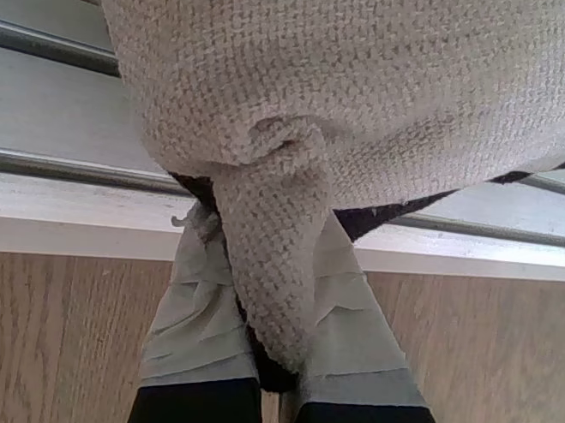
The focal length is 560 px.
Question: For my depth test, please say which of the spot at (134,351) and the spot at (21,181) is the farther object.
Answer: spot at (134,351)

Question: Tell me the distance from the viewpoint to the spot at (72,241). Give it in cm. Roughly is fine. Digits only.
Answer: 22

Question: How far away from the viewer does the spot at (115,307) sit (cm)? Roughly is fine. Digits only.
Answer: 30

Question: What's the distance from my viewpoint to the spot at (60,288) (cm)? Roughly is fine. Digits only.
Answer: 28

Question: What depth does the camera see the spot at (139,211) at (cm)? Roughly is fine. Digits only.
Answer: 23

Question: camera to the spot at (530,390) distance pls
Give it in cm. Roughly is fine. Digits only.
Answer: 69

